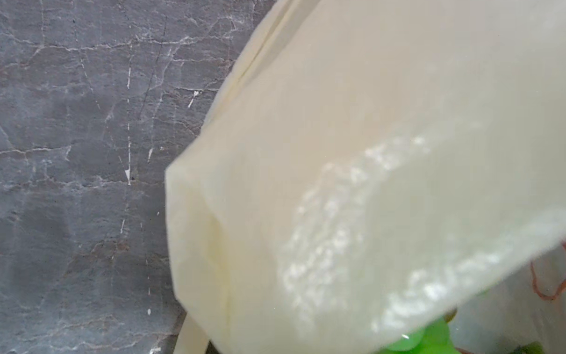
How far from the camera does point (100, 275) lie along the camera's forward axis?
0.127 metres

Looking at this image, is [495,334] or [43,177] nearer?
[43,177]

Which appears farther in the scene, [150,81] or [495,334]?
[495,334]

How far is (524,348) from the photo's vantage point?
190 mm

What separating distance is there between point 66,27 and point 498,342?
260 mm

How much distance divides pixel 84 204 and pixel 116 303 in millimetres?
41

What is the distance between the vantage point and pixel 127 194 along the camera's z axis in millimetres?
132

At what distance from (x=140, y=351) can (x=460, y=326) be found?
156 mm

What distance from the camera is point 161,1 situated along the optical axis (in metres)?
0.139

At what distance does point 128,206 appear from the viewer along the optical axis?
13.2cm

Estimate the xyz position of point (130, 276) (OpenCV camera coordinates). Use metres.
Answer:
(-0.065, 0.039, 0.131)

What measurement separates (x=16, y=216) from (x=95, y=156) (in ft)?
0.121

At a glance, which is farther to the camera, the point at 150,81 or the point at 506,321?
the point at 506,321

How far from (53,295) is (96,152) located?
5.5 centimetres

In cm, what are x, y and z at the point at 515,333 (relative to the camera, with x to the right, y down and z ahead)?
(12.1, 7.5, 19.4)

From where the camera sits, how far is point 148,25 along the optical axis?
0.137 metres

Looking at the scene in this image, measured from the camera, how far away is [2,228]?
116 millimetres

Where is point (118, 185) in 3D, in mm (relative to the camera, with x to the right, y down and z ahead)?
(-72, 3, 131)

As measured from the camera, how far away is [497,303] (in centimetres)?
19.2

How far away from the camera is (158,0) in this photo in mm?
139

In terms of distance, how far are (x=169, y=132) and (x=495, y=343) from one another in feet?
0.637
